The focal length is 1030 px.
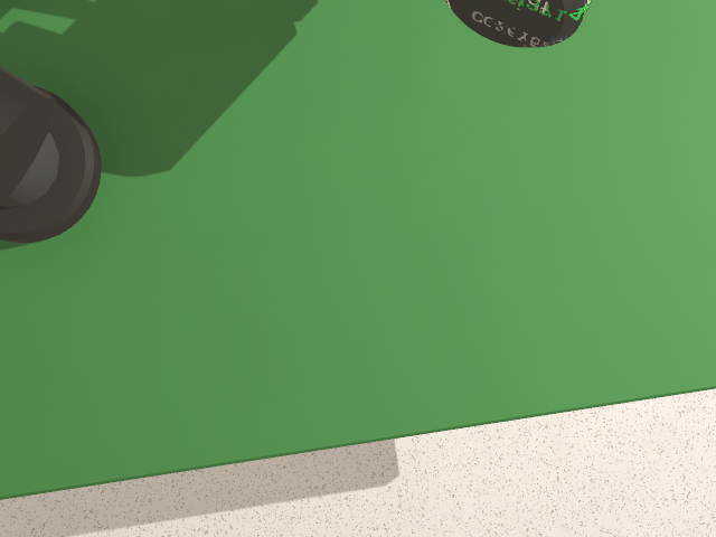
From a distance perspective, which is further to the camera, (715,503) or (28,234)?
(715,503)

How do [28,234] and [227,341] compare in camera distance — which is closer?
[28,234]

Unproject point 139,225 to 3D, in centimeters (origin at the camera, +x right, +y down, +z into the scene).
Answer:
(-12.8, -2.5, 60.2)

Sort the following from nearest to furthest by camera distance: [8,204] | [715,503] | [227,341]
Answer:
1. [8,204]
2. [227,341]
3. [715,503]

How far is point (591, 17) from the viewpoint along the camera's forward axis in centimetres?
63.2

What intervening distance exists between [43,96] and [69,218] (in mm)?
159

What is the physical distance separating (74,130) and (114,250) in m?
0.075

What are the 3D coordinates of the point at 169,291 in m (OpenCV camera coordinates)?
(-0.110, 0.013, 0.603)

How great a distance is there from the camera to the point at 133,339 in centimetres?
60.1

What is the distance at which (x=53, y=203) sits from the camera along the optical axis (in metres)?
0.564

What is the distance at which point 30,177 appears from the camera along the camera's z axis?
515mm

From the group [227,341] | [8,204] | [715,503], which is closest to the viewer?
[8,204]

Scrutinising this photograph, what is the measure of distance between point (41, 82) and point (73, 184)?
0.248ft

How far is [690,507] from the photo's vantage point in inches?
57.30

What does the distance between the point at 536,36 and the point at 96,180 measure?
271mm

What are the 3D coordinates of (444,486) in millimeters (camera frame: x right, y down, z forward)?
(119, 299, 1421)

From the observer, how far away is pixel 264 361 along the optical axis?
60.8 centimetres

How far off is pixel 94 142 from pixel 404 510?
3.109 ft

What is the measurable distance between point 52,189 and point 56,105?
46 mm

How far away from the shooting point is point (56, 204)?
56.4cm

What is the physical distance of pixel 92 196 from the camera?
0.587m

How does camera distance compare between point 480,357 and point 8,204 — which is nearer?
point 8,204

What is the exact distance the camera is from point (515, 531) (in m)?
1.430
